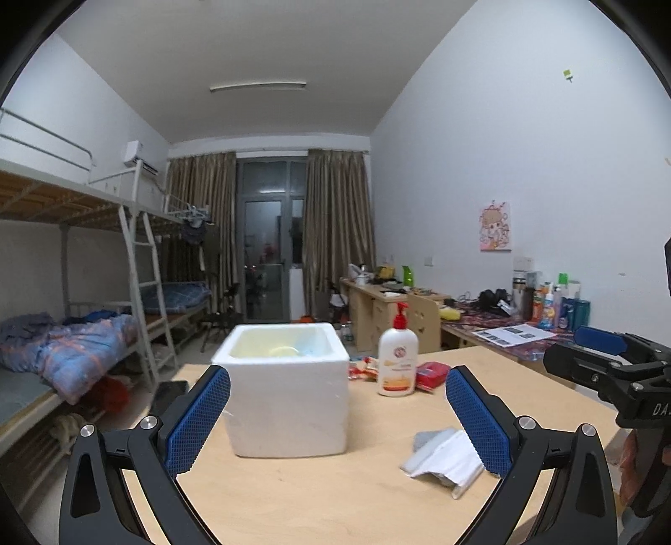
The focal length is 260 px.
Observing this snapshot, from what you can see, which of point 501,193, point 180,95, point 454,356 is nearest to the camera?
point 454,356

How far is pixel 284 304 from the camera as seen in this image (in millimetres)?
3976

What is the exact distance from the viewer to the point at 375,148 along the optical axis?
11.529 ft

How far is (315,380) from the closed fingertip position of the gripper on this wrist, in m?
0.190

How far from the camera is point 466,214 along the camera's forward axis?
65.60 inches

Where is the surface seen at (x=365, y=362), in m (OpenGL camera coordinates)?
(0.073, -0.184, -0.648)

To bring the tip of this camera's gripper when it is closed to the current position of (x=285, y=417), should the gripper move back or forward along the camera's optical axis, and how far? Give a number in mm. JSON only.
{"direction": "forward", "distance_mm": 173}

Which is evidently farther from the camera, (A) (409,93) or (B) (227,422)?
(A) (409,93)

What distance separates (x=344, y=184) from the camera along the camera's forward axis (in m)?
3.754

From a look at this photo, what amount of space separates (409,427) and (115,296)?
3.275 metres

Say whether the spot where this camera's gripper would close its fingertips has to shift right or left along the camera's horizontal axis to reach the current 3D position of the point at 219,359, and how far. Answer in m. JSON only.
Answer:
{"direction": "left", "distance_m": 0.146}

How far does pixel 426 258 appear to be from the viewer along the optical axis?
2.349 meters

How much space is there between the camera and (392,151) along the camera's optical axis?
2909 mm

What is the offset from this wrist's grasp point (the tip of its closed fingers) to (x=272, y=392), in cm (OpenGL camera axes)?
(-8.0, -9.0, -16.6)

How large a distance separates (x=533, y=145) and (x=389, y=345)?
4.594ft

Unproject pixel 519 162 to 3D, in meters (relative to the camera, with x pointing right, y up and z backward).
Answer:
(1.051, 0.748, -1.075)

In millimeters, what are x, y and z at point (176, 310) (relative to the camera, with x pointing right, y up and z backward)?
(-1869, -219, -2579)

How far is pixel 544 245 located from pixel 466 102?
4.090 ft

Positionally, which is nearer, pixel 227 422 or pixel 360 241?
pixel 227 422

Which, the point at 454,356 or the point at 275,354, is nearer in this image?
the point at 275,354

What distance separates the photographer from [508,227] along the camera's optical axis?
1266 mm

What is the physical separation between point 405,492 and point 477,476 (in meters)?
0.099

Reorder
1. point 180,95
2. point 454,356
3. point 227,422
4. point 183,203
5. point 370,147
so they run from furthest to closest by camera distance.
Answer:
point 370,147 → point 183,203 → point 180,95 → point 454,356 → point 227,422

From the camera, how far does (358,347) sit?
282.9 centimetres

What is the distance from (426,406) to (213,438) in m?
0.396

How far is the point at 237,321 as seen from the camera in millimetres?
3291

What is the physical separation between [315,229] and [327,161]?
44.16 inches
